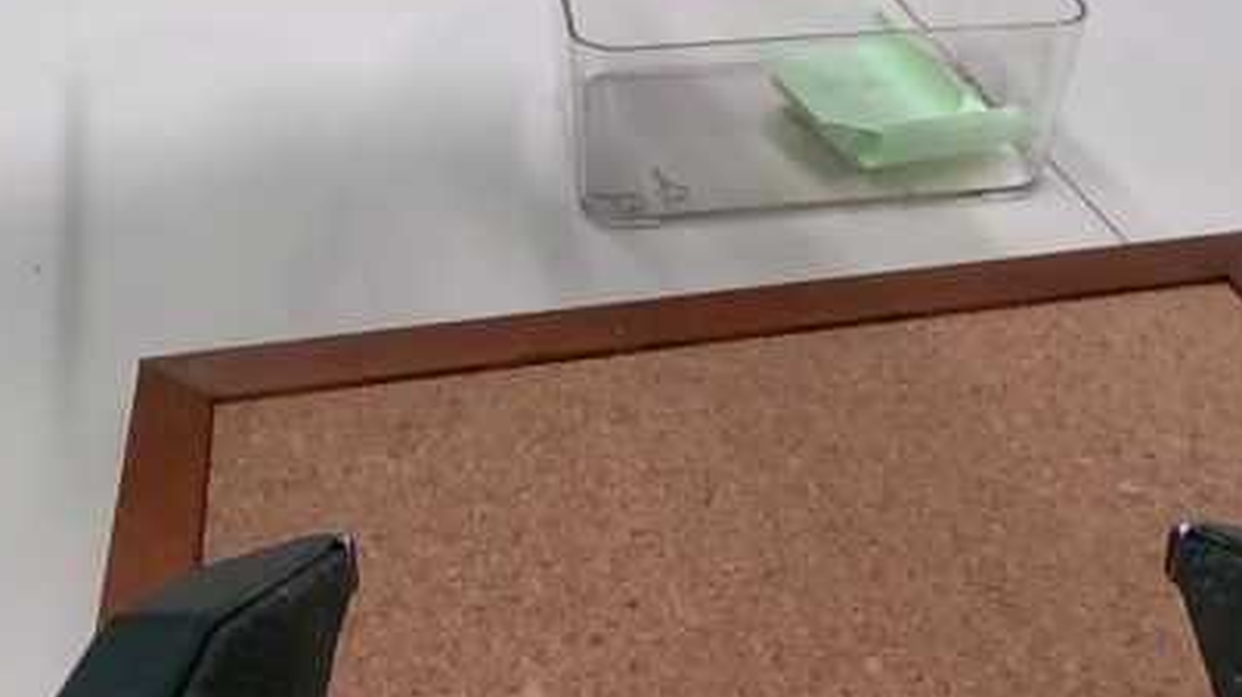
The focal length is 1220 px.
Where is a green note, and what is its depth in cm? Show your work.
Location: (884, 100)
Edges: (891, 39), (904, 162)
Size in pixels = √((904 − 891)² + (162 − 39)²) = 124 px
True size ≈ 3.8 cm
Distance from the camera = focal length × true size ÷ size in pixels = 1220 × 3.8 ÷ 124 = 37.4 cm
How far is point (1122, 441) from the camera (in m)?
0.279
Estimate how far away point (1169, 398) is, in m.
0.291
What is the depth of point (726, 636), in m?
0.237
